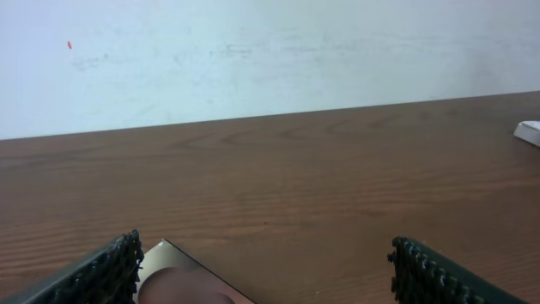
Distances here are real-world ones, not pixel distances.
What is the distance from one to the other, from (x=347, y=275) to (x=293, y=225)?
0.278 feet

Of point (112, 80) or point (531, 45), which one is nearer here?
point (112, 80)

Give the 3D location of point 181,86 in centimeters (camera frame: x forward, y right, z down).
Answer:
(55.6, -17.5, -13.0)

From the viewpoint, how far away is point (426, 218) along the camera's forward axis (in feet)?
1.13

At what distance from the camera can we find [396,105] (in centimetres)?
69.6

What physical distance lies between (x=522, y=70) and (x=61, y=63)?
109.9cm

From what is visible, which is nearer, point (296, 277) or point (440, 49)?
point (296, 277)

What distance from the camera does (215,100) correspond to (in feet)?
1.92

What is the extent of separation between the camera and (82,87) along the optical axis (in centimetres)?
51.5

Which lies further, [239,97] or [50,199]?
[239,97]

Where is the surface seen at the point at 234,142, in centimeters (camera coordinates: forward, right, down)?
(51.7, -6.5, -1.7)

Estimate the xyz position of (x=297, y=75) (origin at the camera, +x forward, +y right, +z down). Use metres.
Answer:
(0.603, 0.059, -0.166)

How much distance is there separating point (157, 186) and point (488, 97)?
863 millimetres

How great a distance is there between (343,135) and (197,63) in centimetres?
31.9

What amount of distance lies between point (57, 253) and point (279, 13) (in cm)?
50.6

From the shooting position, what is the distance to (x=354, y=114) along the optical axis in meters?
0.64

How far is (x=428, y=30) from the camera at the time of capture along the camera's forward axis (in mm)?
632

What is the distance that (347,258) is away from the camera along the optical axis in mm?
293

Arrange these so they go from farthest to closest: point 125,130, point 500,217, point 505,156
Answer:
point 125,130, point 505,156, point 500,217

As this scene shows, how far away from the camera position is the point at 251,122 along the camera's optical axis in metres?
0.60

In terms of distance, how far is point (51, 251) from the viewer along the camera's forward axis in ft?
0.99

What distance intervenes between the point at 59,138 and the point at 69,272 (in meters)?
0.58

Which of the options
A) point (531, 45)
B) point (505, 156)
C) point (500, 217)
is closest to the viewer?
point (500, 217)
